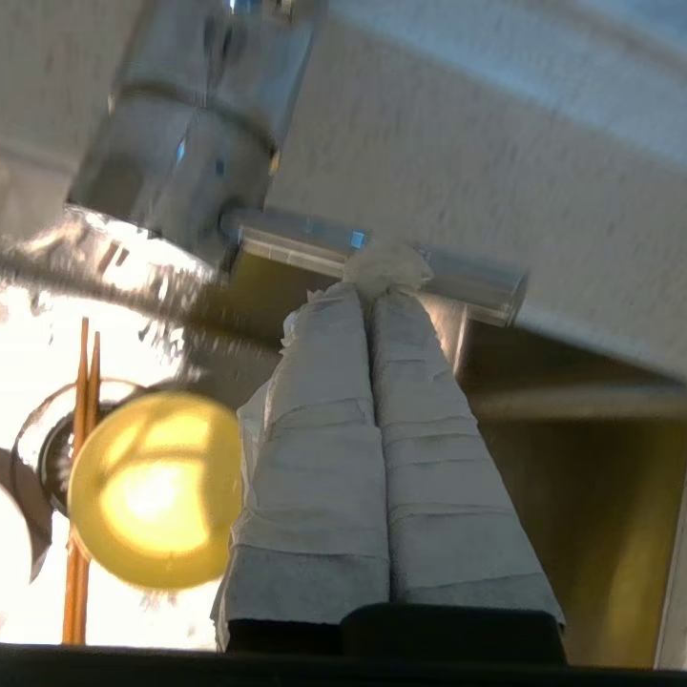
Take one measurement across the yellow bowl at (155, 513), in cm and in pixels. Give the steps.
Actual size ≈ 12.9 cm
Edge pixels: (155, 393), (155, 588)
Size in the image = 588 - 393 = 195 px
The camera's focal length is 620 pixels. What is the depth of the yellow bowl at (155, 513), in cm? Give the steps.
Distance = focal length · actual size / size in the image = 620 · 12.9 / 195 = 41.0 cm
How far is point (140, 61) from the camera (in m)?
0.154
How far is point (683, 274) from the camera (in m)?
0.284
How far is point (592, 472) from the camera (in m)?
0.338
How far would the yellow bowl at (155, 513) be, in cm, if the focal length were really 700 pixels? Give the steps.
Distance = focal length · actual size / size in the image = 700 · 12.9 / 195 = 46.3 cm
